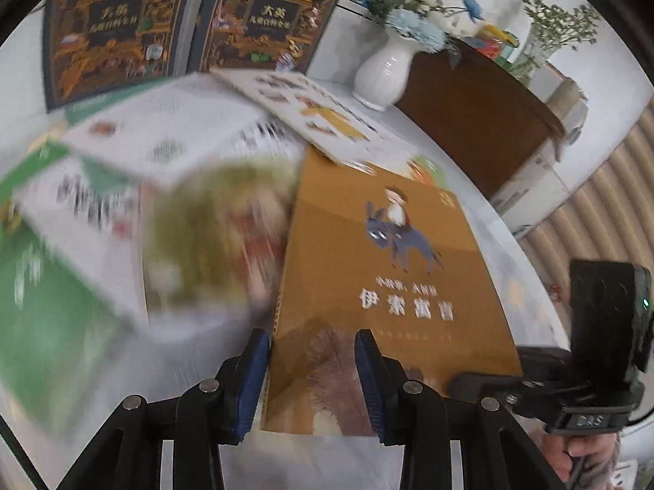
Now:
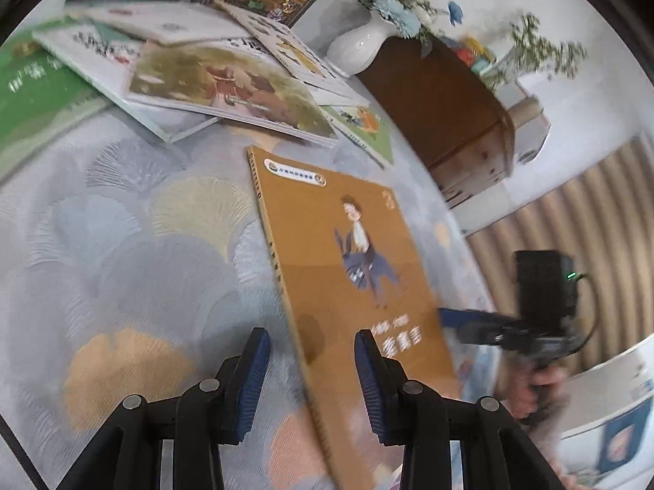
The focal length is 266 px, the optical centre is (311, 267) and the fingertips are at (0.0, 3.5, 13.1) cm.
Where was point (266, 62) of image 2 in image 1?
[295, 159]
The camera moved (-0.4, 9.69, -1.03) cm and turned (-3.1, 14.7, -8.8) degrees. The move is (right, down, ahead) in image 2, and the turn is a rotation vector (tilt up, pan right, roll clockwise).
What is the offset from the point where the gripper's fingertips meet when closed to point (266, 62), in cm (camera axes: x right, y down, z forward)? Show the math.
Match in image 1: (295, 159)
Lens distortion: too large to triangulate
Depth ≈ 20.4 cm
Right of the camera ≈ -4.5 cm
Down from the camera ≈ -20.6 cm
From the fingertips = (right, down, depth) − fingertips = (-4.5, -20.6, 20.4) − (0.0, 3.5, 13.1) = (-4.5, -24.1, 7.3) cm
Between the fingers? no
